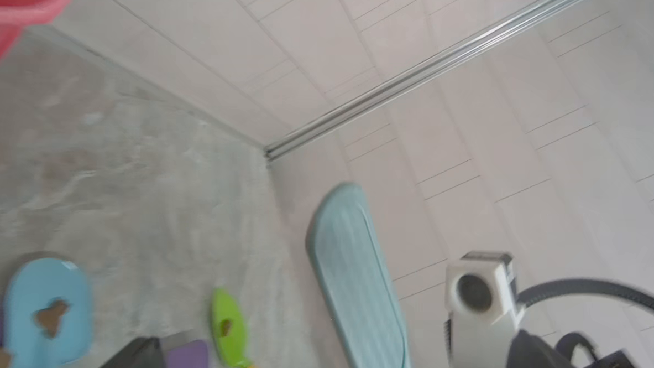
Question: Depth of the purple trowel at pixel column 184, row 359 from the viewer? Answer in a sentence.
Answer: From where the picture was taken, the purple trowel at pixel column 184, row 359 is about 0.41 m away.

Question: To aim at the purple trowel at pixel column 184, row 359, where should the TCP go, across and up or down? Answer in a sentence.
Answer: For a straight-on approach to the purple trowel at pixel column 184, row 359, shift the end effector 0.17 m to the left and 0.30 m down.

